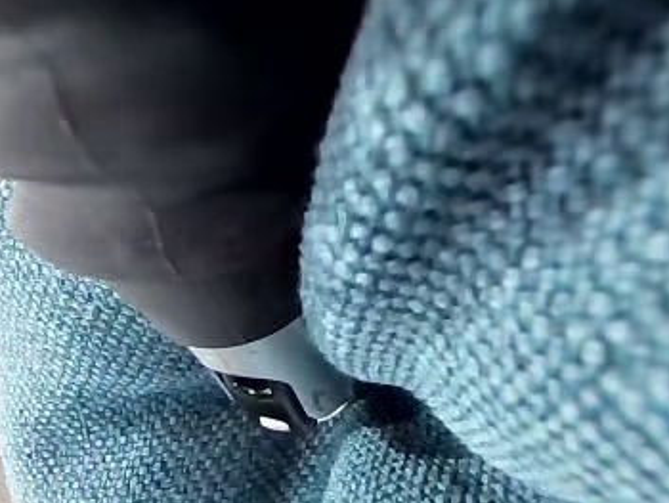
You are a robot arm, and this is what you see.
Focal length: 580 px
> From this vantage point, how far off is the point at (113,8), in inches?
I'd estimate 2.0in.
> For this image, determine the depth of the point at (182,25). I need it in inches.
Looks like 2.1in.
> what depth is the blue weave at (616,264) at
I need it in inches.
The camera is 2.0in from the blue weave at (616,264).
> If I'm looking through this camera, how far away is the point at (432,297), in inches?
Close to 2.6in.
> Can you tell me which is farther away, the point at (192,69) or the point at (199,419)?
The point at (199,419) sits farther back.
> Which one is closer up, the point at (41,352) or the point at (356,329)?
The point at (356,329).
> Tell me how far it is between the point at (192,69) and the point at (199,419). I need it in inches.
approx 2.4in
